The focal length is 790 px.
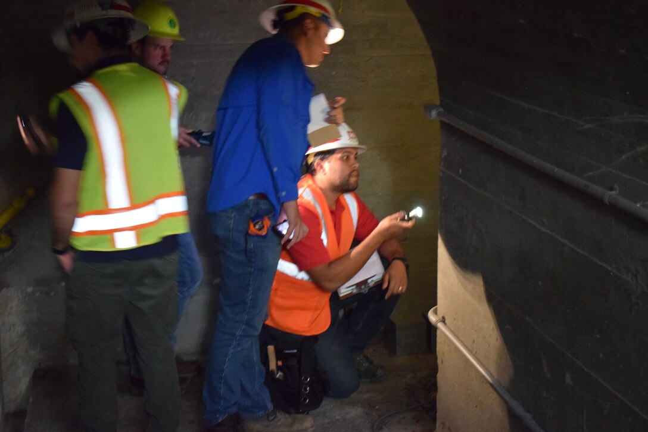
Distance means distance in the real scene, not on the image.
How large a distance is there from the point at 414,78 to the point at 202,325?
6.25 ft

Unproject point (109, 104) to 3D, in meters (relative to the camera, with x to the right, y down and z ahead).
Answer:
(-0.75, -0.39, 2.79)

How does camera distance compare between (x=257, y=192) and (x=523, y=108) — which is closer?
(x=523, y=108)

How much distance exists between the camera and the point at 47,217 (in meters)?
4.31

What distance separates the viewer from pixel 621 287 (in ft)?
6.77

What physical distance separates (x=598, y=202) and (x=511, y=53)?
0.58 metres

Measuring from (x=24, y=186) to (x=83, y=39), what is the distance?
5.38ft

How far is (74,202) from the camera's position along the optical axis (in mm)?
2775

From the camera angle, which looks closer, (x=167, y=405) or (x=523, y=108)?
(x=523, y=108)

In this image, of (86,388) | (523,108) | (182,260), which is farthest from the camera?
(182,260)

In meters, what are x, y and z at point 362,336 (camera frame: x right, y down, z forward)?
(0.22, 0.68, 4.48)

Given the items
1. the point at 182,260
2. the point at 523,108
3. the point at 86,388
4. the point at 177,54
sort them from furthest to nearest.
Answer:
the point at 177,54
the point at 182,260
the point at 86,388
the point at 523,108

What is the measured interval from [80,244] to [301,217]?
126cm

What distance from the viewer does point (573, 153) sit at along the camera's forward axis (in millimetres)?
2213

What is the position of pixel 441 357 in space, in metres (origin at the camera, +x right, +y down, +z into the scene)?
(0.53, 0.64, 3.62)

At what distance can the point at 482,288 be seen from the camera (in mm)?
3029

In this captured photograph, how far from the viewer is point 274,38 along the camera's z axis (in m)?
3.43

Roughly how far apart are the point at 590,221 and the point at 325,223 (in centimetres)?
194

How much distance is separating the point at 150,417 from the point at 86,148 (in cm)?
120

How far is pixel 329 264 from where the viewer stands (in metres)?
3.90

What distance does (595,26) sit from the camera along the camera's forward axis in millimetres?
1922

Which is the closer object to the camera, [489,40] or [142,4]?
[489,40]

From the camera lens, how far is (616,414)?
2.17 meters
